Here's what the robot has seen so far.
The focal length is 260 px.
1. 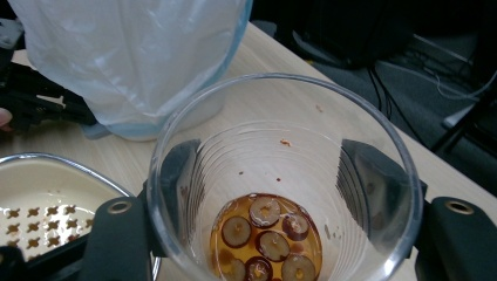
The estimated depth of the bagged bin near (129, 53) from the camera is twenty-three centimetres.
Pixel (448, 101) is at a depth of one hundred sixty centimetres.
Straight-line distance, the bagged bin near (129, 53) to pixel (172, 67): four centimetres.
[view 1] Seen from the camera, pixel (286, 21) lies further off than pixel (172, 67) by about one hundred thirty-six centimetres.
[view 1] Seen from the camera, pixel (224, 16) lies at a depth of twenty-four centimetres.
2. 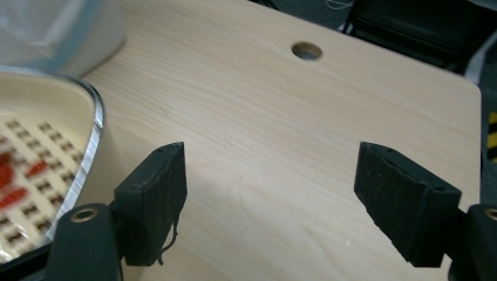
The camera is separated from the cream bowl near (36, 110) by fifteen centimetres.
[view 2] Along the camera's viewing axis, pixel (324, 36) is forty-three centimetres out.
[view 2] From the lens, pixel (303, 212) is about twenty-four centimetres away.
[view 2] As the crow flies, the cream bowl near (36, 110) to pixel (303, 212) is twenty-two centimetres.
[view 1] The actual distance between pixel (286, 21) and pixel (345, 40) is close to forty centimetres.
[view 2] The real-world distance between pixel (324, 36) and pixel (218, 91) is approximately twenty-two centimetres.
